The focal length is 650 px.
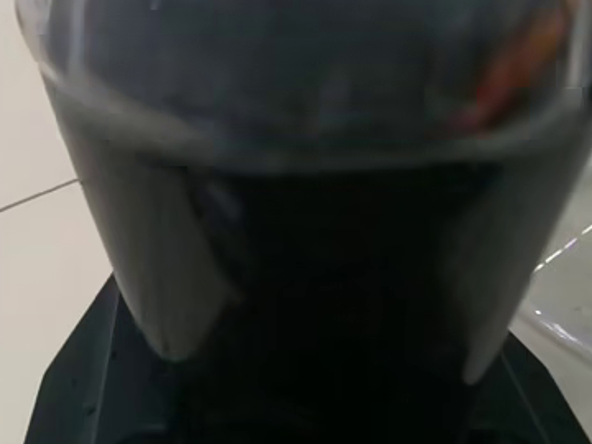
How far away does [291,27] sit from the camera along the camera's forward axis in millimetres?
57

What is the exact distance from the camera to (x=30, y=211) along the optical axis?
0.758 ft

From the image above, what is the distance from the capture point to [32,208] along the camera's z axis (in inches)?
9.15

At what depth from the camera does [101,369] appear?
6.7 cm

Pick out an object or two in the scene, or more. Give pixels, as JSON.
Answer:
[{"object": "drink", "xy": [321, 199]}]

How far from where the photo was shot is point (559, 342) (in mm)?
165

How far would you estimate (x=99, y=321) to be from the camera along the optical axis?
0.241 ft

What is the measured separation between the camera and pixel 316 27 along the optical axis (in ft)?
0.188
